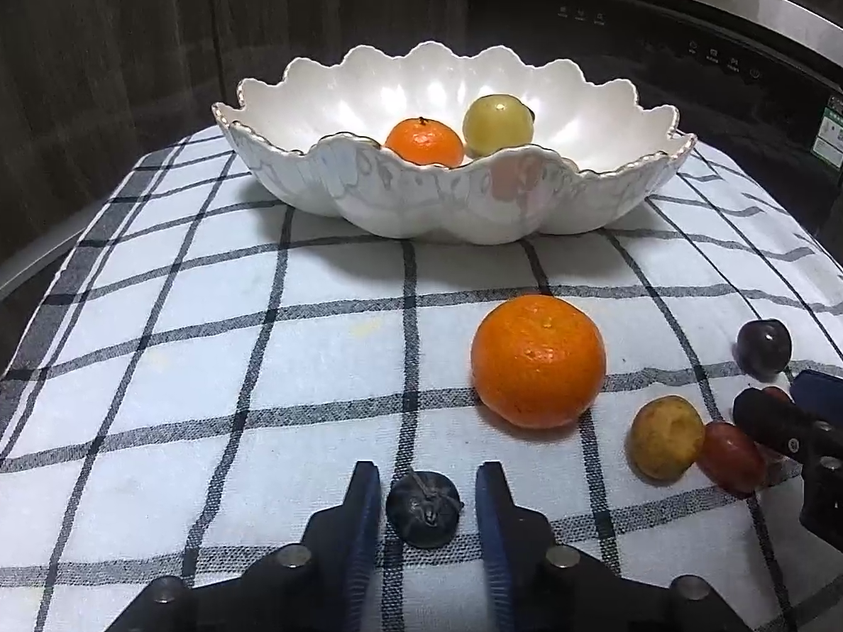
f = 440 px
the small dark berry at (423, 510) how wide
~21 millimeters
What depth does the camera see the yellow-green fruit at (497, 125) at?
~246 millimeters
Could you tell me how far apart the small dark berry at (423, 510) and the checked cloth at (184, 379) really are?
~109 millimeters
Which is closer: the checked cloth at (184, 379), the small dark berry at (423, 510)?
The small dark berry
